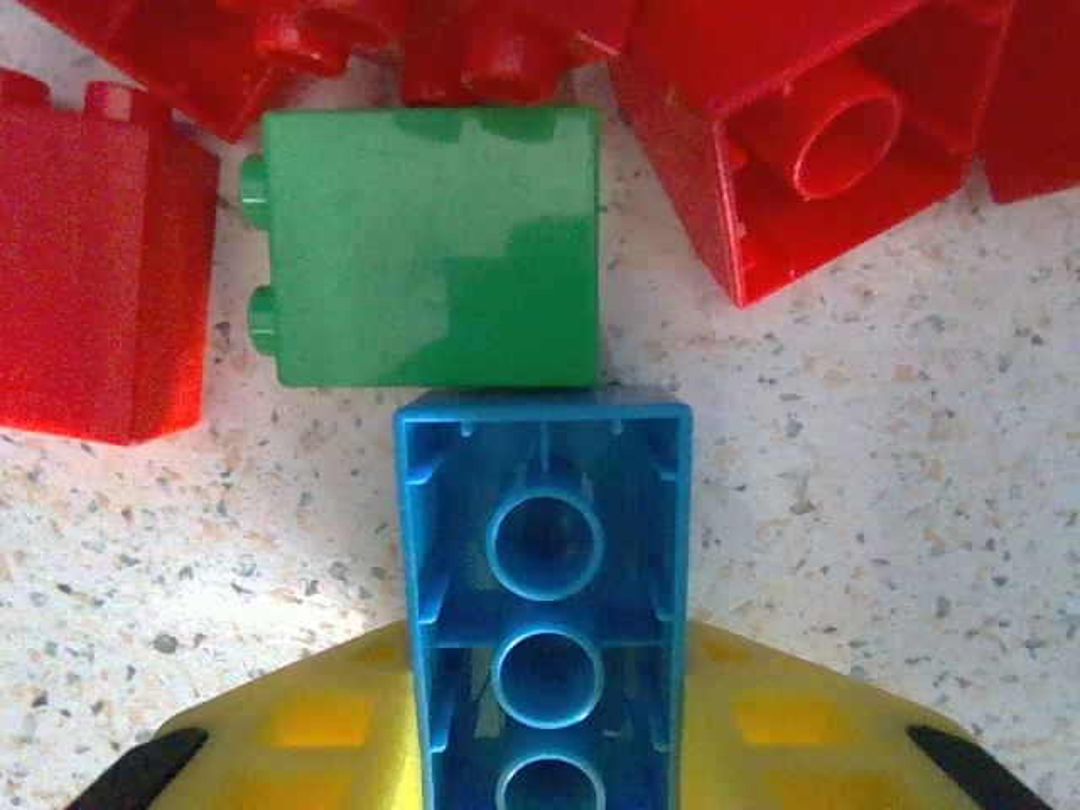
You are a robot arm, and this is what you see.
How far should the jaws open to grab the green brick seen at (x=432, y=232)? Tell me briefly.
The green brick seen at (x=432, y=232) is approximately 3.7 centimeters in width.
